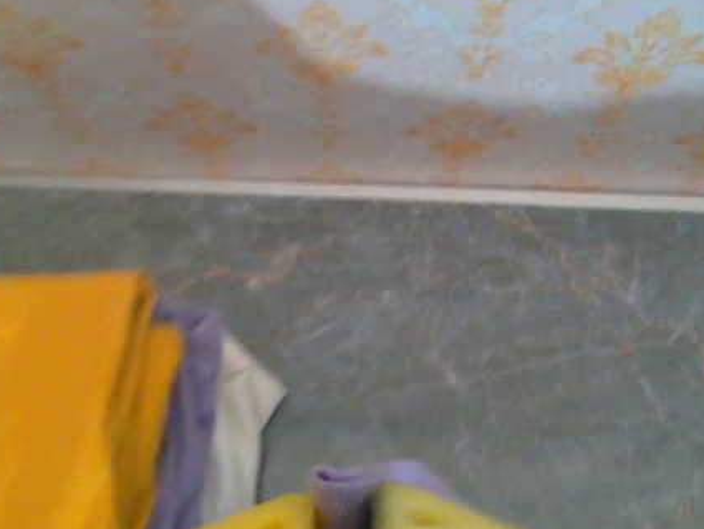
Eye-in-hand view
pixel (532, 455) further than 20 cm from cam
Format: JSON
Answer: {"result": true}
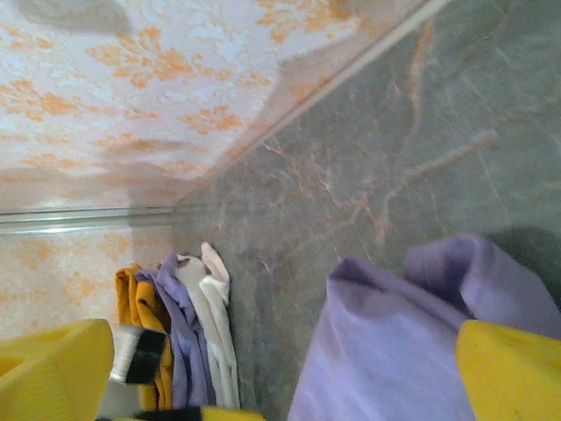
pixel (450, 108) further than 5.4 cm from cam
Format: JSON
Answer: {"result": true}
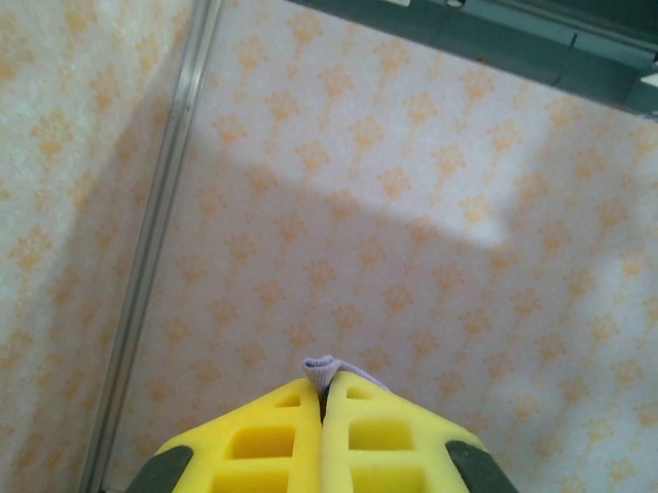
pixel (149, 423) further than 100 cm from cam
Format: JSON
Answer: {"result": false}
